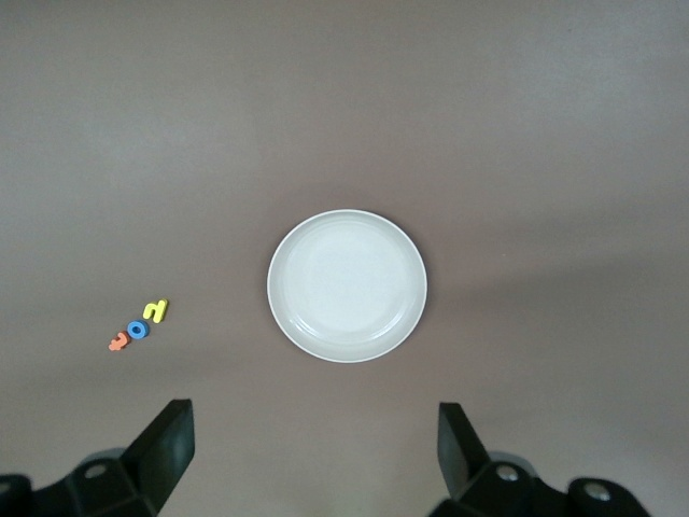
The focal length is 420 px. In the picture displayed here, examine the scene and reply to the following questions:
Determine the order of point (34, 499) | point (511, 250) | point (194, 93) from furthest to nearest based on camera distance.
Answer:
point (511, 250)
point (194, 93)
point (34, 499)

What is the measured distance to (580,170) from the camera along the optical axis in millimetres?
500

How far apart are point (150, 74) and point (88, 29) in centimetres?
8.4

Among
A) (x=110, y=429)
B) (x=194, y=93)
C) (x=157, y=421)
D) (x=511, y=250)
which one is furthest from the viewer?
(x=110, y=429)

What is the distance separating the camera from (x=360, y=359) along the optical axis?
54.4cm

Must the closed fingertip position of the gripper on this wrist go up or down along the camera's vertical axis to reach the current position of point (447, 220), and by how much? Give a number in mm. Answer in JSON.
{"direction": "up", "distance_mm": 109}

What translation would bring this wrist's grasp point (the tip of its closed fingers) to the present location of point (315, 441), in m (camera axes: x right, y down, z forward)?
(-0.034, 0.199, 0.431)

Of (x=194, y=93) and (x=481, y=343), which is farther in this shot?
(x=481, y=343)

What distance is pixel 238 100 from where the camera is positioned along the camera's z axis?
49.3 centimetres

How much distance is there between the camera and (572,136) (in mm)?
491

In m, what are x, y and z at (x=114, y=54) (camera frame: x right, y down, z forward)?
(-0.274, -0.242, 0.485)

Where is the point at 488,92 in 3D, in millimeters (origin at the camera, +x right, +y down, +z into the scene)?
(164, -196, 483)

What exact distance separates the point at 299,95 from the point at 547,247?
14.05 inches

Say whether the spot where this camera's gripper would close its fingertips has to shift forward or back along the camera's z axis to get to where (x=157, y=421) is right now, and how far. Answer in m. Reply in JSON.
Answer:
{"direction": "back", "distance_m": 0.033}

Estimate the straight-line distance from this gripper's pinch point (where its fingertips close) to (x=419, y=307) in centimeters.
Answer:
37.4

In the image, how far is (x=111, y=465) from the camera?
0.108m

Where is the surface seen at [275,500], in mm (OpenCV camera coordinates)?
(-108, 360, 620)

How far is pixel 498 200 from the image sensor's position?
0.511 meters

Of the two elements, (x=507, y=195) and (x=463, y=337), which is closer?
(x=507, y=195)

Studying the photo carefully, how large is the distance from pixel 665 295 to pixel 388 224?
14.66 inches

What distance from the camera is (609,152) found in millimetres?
494

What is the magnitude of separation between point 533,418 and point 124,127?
25.89 inches

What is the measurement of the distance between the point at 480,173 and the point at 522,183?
5.3 cm

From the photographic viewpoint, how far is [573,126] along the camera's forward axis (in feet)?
1.604

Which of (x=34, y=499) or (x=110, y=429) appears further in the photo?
(x=110, y=429)

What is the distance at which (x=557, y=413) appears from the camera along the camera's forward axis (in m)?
0.573

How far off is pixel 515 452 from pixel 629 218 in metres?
0.353
